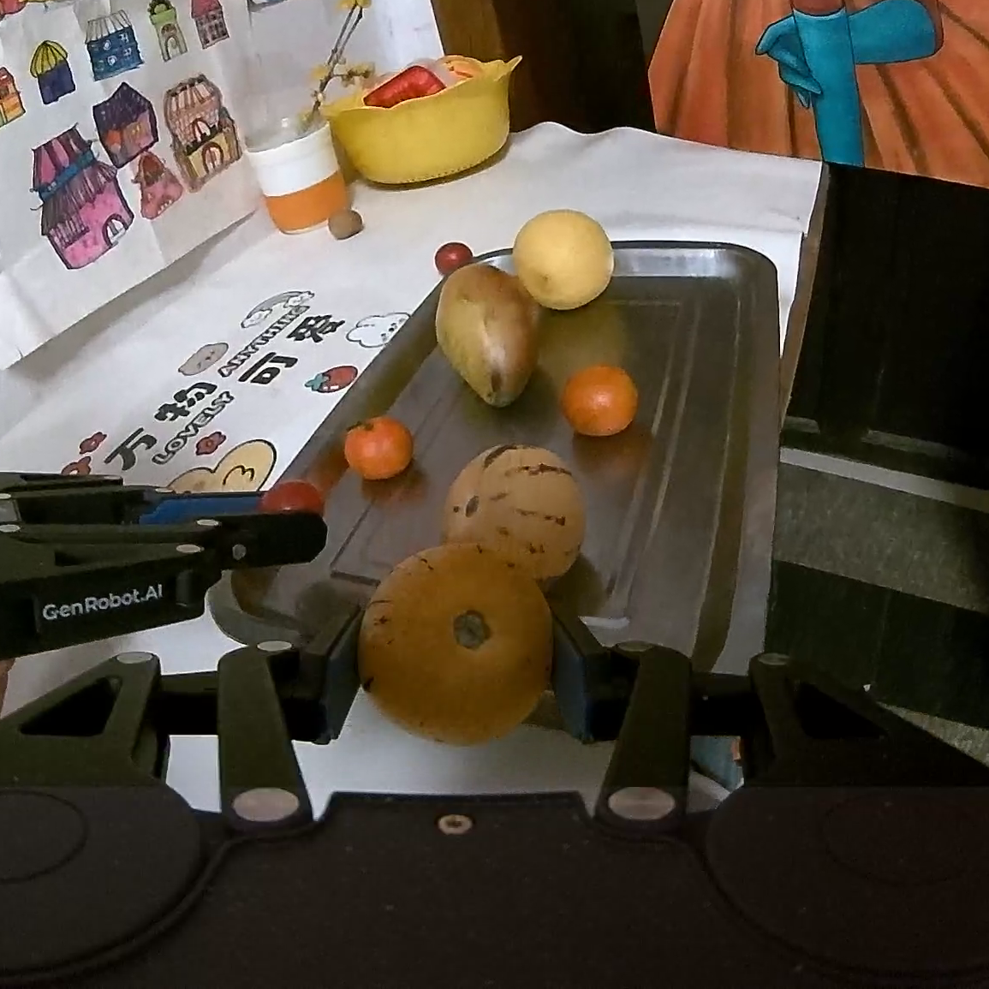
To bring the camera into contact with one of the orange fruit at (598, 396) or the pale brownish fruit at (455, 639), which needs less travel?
the pale brownish fruit
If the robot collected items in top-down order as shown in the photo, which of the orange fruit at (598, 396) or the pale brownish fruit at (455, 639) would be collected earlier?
the orange fruit
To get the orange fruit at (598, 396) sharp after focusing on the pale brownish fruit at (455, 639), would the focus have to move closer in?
no
